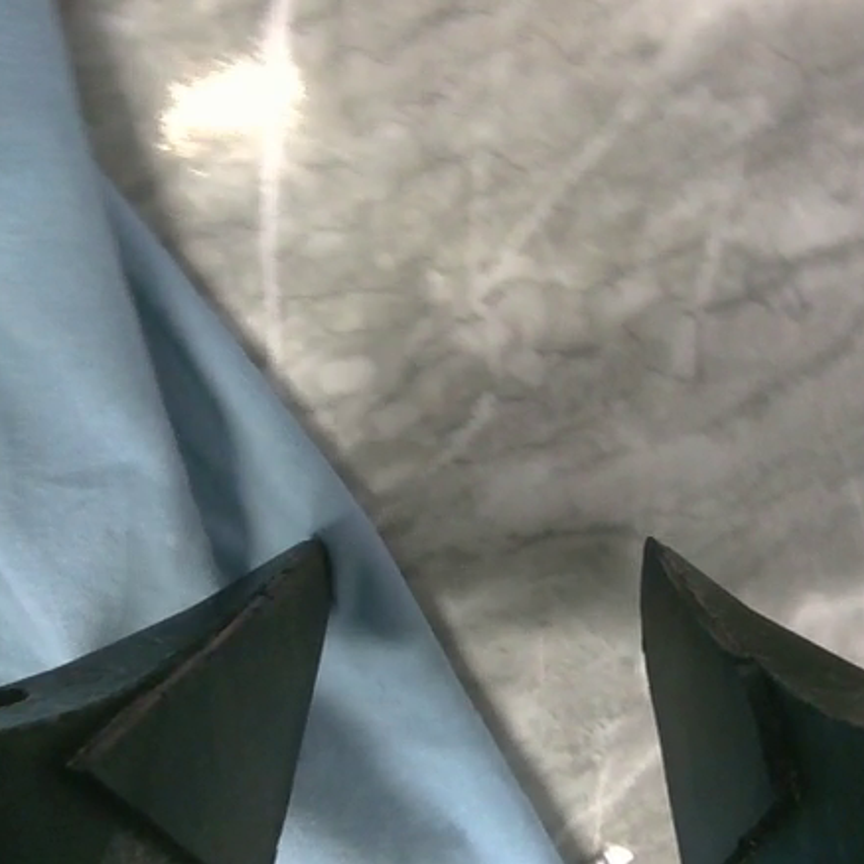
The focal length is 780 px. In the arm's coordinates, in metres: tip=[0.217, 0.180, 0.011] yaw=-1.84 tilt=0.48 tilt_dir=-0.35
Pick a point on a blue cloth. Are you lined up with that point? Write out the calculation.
Blue cloth: pixel (85, 462)
Spot straight below the gripper: (482, 552)
Error right in the image ≈ -0.069 m
Error up in the image ≈ 0.025 m
Image right, in the arm's axes = (cos(yaw), sin(yaw)) = (cos(-1.84), sin(-1.84)) = (-0.266, -0.964)
Image up, in the arm's axes = (-sin(yaw), cos(yaw)) = (0.964, -0.266)
Move = error right × image right + error up × image up = -0.069 × (-0.266, -0.964) + 0.025 × (0.964, -0.266) = (0.042, 0.060) m
Target = tip + move = (0.217, 0.180) + (0.042, 0.060) = (0.259, 0.240) m
Distance to move = √(0.042² + 0.060²) = 0.073 m
Lined up (within 0.02 m)? 0.073 ≥ 0.02, so no
